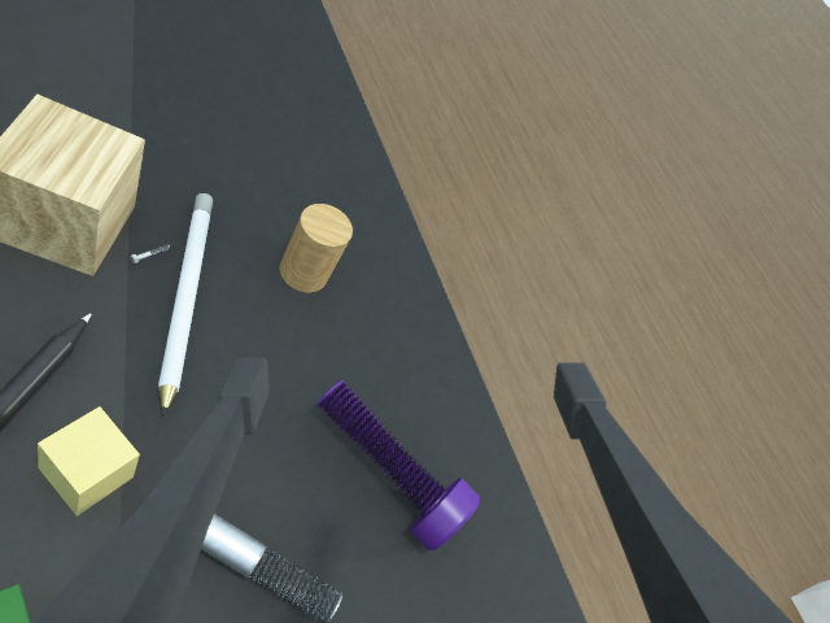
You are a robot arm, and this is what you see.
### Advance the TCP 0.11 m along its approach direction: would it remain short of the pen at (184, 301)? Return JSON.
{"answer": true}

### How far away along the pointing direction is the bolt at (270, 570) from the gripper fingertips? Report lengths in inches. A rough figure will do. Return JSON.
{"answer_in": 4}

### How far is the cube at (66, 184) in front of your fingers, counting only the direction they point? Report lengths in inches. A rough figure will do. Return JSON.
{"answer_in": 7}

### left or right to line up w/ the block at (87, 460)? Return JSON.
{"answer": "left"}

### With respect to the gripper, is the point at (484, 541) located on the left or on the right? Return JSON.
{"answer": "right"}

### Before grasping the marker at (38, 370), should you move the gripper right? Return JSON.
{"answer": false}

